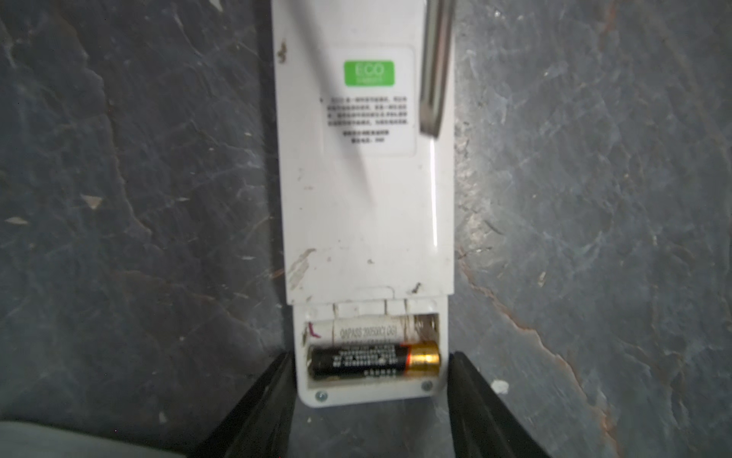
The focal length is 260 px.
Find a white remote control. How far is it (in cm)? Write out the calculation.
Position in the image: (364, 199)
Edges: (281, 204), (454, 204)
Span in pixels = 454 - 281 = 173 px
Physical span: about 5.4 cm
Depth = focal length * physical span / span in pixels = 260 * 5.4 / 173 = 8.1 cm
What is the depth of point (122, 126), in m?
0.087
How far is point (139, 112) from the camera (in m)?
0.087
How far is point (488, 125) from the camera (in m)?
0.099
